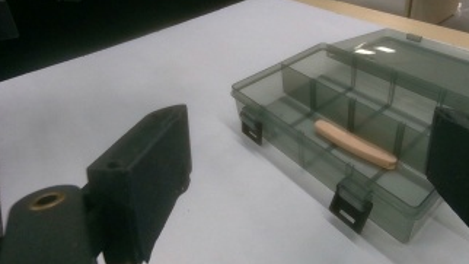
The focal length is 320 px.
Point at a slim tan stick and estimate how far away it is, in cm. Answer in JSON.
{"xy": [343, 139], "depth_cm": 27.4}
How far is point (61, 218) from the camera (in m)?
0.056
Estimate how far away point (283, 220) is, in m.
0.226
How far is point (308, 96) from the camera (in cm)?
32.0
